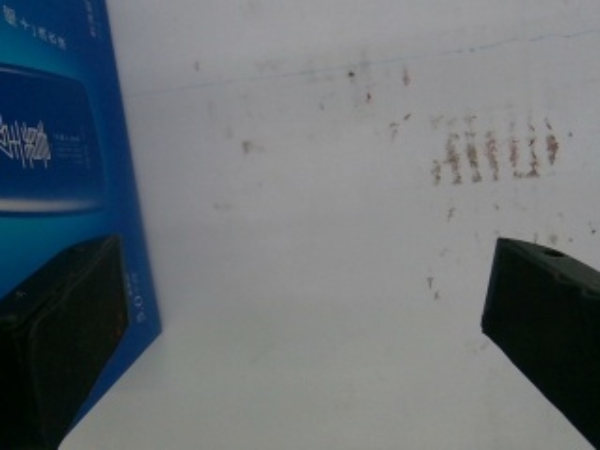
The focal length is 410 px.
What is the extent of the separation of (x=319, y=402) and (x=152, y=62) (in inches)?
9.84

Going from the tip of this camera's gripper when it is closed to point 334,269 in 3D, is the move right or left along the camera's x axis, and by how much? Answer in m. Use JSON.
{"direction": "right", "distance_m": 0.023}

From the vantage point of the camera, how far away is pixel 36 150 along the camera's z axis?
0.526 feet

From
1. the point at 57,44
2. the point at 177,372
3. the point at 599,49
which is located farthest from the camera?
the point at 177,372

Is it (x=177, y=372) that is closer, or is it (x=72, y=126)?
(x=72, y=126)

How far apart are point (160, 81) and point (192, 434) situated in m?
0.245

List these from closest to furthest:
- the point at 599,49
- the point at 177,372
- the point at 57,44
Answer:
1. the point at 57,44
2. the point at 599,49
3. the point at 177,372

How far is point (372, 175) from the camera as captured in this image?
10.09 inches

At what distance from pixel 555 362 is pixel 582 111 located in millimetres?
224

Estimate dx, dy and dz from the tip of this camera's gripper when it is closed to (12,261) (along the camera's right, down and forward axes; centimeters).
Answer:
(-10.5, 0.6, 2.6)

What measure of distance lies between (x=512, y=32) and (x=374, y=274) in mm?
161

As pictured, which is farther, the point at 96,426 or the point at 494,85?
the point at 96,426

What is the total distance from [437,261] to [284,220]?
100 mm

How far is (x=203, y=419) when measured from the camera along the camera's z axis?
28.6 cm

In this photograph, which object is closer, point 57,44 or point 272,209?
point 57,44

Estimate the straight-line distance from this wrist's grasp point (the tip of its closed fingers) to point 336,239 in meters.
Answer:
0.151

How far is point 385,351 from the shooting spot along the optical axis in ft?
0.903

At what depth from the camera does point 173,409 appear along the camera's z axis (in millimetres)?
285

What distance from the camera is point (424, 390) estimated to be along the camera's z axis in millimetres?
279

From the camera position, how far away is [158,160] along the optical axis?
0.841 ft

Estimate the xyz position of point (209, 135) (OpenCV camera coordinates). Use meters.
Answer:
(-0.058, -0.056, 0.254)

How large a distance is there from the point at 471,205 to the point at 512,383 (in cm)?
12.2

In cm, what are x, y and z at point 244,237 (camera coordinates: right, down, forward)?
(-3.7, 0.8, 26.4)

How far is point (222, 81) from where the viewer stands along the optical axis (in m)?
0.248

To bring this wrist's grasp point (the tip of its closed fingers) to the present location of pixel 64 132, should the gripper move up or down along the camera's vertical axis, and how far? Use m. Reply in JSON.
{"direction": "up", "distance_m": 0.052}

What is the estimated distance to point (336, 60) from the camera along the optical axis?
0.246m

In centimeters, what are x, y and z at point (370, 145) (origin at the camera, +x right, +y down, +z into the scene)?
(4.2, -4.9, 25.3)
